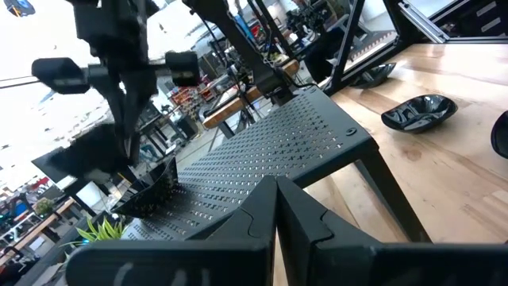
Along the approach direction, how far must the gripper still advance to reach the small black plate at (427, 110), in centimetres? About 27.0 cm.
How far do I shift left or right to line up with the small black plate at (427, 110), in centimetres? 23.7 cm right to line up with the small black plate at (427, 110).
